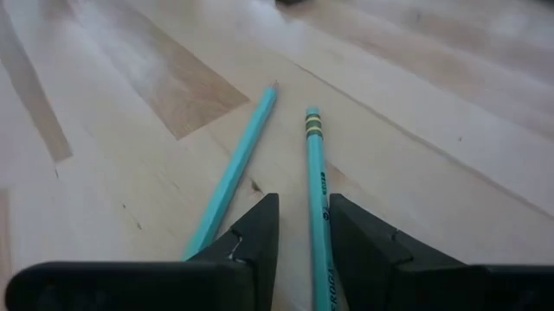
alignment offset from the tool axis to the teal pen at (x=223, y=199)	2.9 cm left, 0.8 cm up
